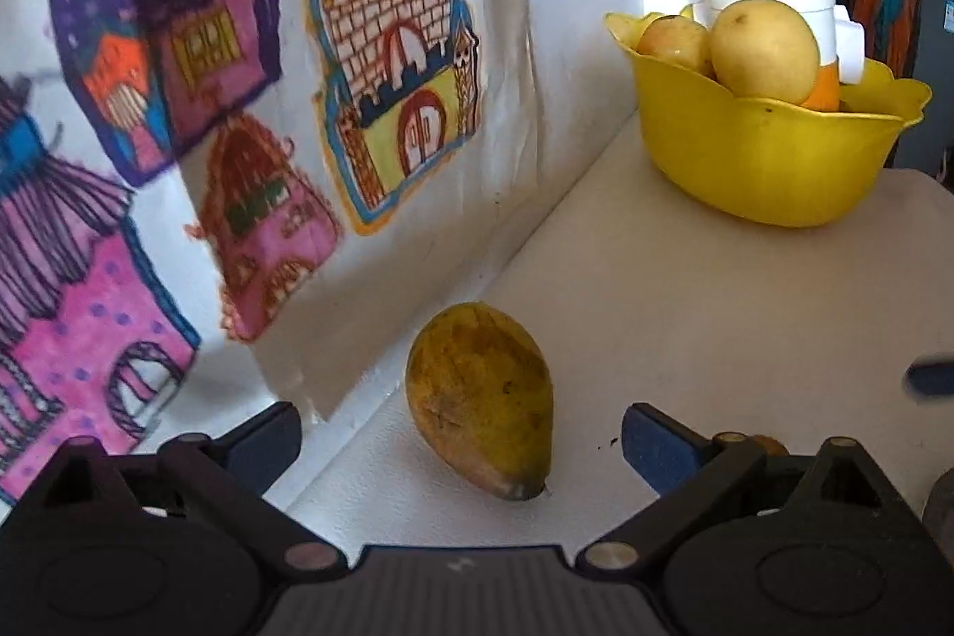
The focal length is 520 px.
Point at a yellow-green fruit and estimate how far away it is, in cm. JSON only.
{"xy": [477, 372], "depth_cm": 16.1}
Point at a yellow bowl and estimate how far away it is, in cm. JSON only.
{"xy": [753, 157], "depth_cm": 22.8}
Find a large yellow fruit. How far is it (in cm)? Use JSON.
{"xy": [765, 51], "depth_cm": 17.8}
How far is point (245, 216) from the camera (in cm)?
12.3
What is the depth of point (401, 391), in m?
0.209
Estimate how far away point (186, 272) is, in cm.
11.1
